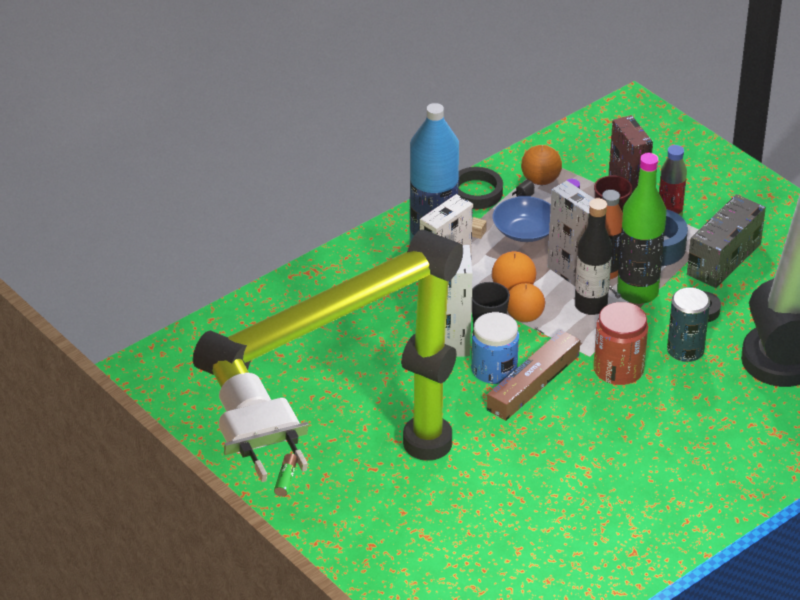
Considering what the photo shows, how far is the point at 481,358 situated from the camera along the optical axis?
4.180 meters

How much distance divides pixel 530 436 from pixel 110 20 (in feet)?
9.451

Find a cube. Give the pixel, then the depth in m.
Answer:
[478, 227], 4.495 m

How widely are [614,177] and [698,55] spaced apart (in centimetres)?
210.6

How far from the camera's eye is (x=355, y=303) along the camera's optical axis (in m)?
3.798

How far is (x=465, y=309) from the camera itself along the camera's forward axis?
4.196 m

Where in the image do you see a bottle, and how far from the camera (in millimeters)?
(593, 262), 4270 millimeters

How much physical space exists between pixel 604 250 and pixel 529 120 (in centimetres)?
206.5

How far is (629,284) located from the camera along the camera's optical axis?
14.277 ft

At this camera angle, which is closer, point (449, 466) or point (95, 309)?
point (449, 466)

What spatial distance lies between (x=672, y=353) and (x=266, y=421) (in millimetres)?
907

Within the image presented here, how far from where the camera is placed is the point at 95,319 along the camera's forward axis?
5.704 meters

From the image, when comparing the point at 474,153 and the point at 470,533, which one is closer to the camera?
the point at 470,533

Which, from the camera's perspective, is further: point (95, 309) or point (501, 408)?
point (95, 309)

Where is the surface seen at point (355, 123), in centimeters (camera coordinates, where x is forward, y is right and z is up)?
(628.0, -11.5, 45.6)

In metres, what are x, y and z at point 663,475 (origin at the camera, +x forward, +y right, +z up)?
(4.049, 0.439, -0.292)

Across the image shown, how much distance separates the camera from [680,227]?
14.638 ft

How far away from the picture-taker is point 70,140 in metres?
6.222

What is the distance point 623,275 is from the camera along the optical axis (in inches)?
171.30
